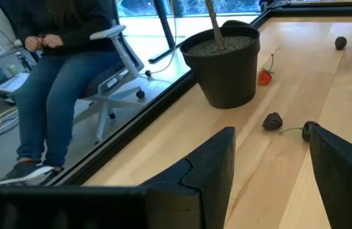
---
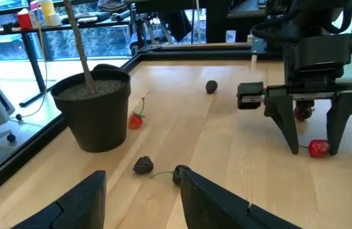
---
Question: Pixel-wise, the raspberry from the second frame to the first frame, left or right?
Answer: right

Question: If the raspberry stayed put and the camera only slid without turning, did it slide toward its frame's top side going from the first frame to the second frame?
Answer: yes

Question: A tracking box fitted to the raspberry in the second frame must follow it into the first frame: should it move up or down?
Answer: up

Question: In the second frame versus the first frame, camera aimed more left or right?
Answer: right

